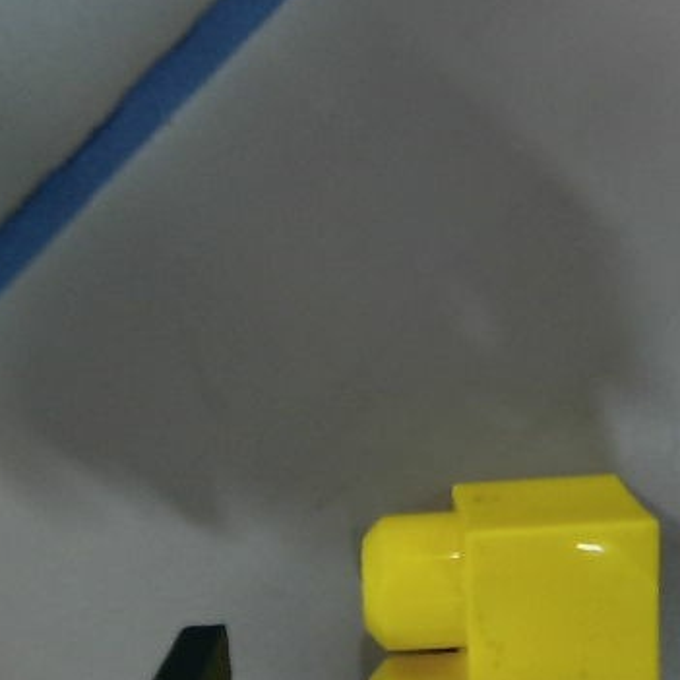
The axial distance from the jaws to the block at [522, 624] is 0.015 m.
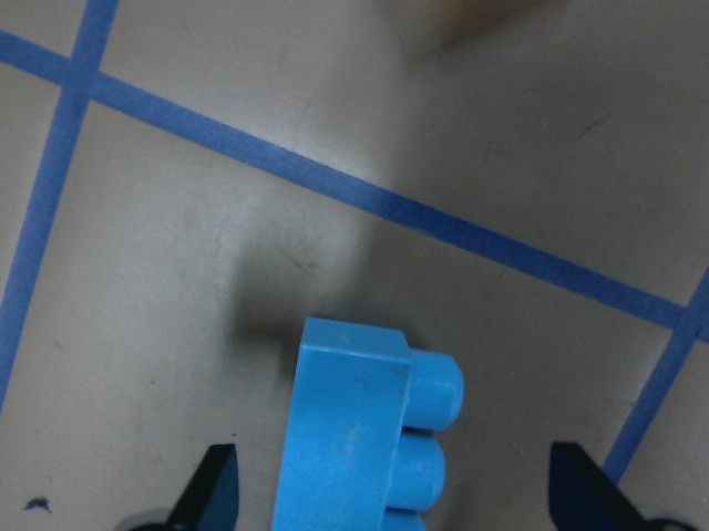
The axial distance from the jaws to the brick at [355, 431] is 0.009 m.
